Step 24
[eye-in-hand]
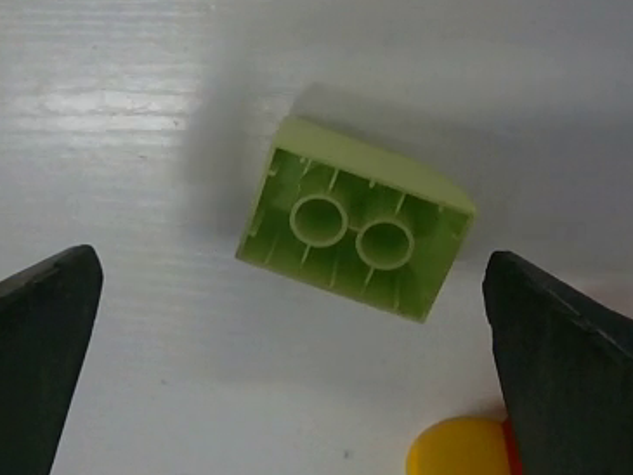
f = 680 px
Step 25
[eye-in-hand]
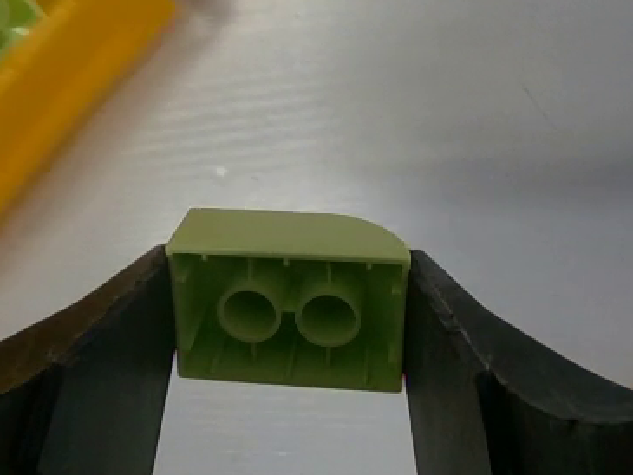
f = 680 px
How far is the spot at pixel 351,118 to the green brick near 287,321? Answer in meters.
0.095
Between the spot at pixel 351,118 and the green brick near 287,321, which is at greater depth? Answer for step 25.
spot at pixel 351,118
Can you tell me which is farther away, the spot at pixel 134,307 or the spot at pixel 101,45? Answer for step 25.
spot at pixel 101,45
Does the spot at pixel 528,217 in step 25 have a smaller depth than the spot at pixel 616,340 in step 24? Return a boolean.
false
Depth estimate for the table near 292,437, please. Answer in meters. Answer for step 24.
0.210
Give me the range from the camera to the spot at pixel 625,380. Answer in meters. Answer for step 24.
0.085
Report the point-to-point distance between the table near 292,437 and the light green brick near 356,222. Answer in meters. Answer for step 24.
0.085
